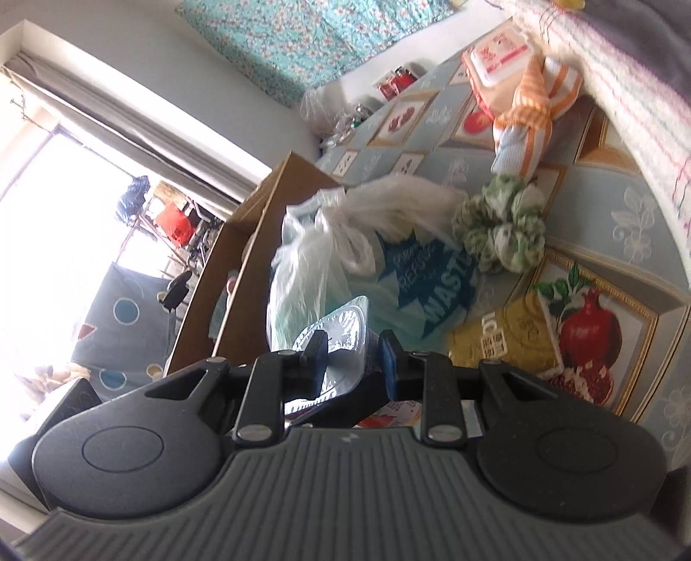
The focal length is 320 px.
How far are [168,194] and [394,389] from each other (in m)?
3.180

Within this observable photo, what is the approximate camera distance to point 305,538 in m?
0.034

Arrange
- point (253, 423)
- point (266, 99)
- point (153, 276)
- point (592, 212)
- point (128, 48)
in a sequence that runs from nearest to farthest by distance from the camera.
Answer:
point (253, 423), point (592, 212), point (128, 48), point (266, 99), point (153, 276)

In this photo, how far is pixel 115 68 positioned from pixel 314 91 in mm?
1266

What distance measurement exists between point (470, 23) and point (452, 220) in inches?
68.15

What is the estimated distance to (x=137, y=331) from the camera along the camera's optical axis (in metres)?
2.181

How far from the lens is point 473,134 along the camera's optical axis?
1.160 ft

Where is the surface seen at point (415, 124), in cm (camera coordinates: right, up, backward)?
(10.3, 23.2, -47.9)

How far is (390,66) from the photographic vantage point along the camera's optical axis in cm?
163.5

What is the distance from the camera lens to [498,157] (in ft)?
0.837

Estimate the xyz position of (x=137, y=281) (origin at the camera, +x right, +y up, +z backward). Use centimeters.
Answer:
(-184.0, -11.4, -234.5)

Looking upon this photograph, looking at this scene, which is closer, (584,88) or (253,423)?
(253,423)

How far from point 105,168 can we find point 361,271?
347.5cm

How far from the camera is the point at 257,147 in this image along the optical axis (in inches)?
68.33

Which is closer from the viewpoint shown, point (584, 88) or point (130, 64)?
point (584, 88)

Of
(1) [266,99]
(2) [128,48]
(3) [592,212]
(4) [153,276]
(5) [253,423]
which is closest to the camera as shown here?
(5) [253,423]

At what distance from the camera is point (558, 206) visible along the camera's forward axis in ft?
0.724

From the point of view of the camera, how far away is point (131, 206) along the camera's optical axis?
2.133 m

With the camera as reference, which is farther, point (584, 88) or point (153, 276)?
point (153, 276)

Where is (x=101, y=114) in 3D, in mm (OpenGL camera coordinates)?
(-1503, 928, -1347)

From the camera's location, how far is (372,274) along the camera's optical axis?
0.251 metres

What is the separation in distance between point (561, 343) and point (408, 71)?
6.126ft

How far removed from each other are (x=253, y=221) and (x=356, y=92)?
1.559 meters
